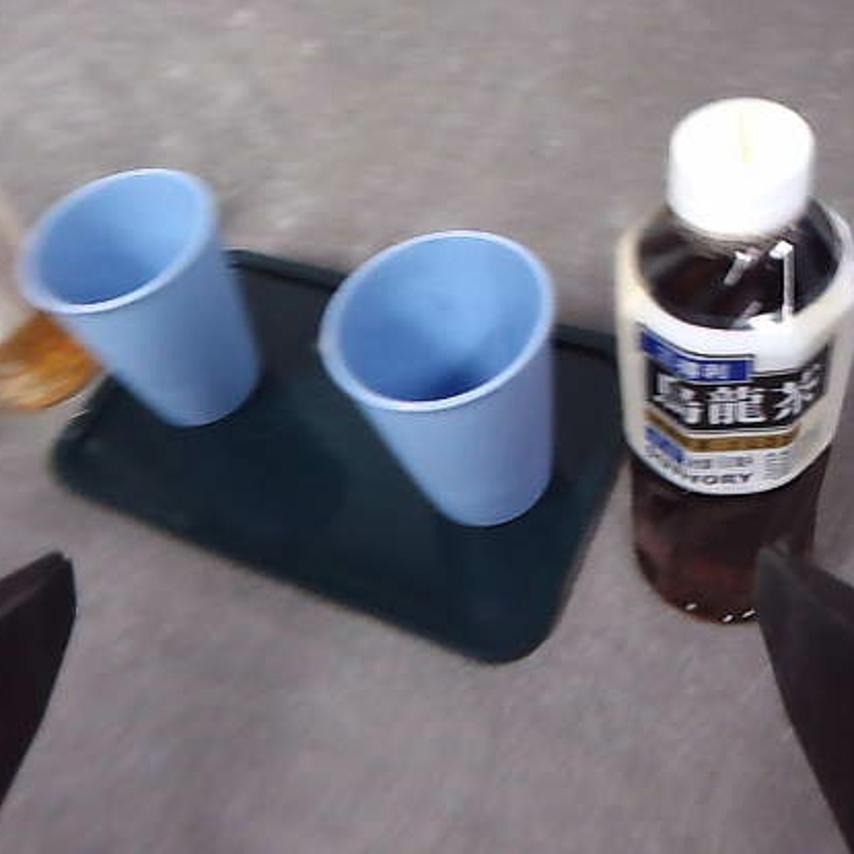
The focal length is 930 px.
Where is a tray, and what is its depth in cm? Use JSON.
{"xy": [285, 488], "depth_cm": 42.5}
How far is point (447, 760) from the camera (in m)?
0.341
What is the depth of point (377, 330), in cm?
36.1
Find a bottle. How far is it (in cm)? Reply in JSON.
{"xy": [737, 278], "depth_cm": 22.6}
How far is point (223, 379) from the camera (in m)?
0.440
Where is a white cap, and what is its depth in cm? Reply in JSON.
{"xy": [741, 153], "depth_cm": 21.5}
